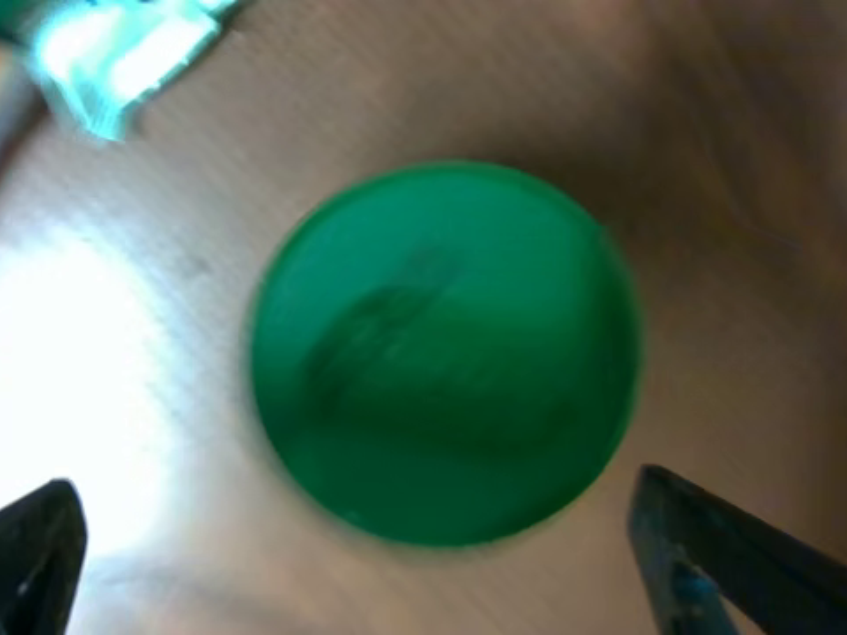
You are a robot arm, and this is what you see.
| Vertical gripper aim correction toward the green round lid seen at (443, 353) (wrist cam) | up |
| lateral correction for the green round lid seen at (443, 353) | right |
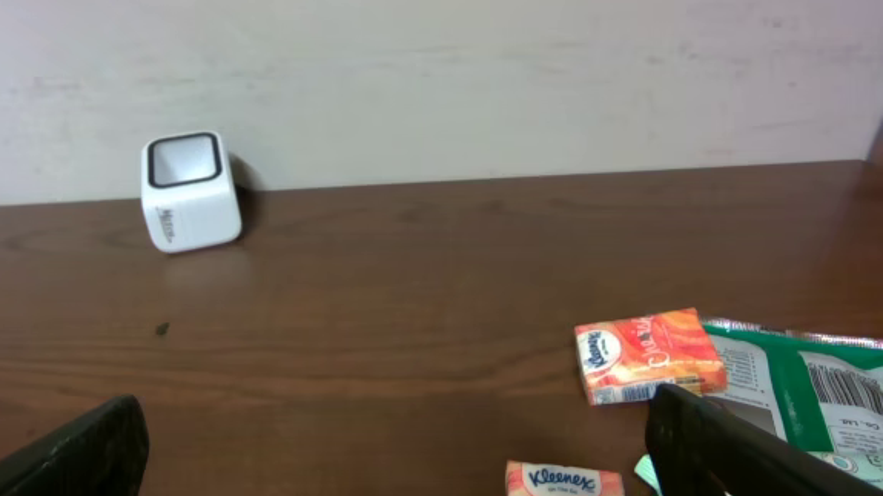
| lateral correction for the scanner seen at (189, 192) | left |
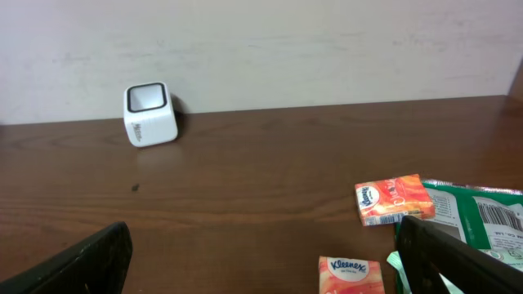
| lateral correction for the small white box seen at (150, 114) | left |
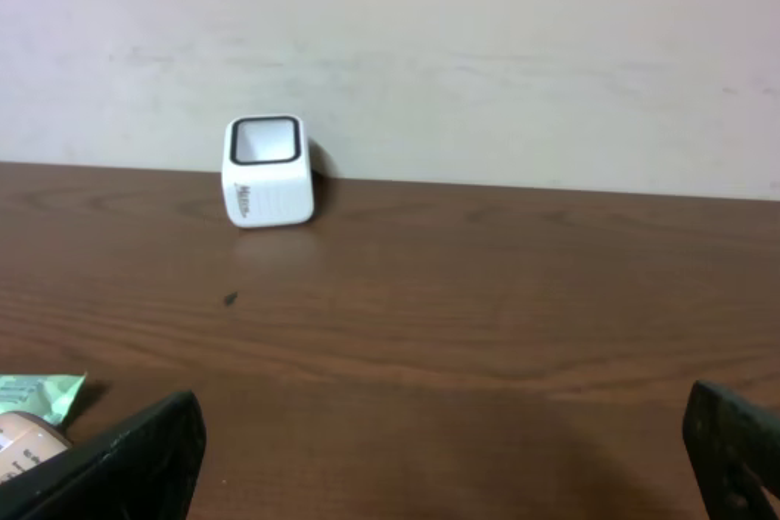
| lateral correction for the scanner seen at (270, 170) | left |
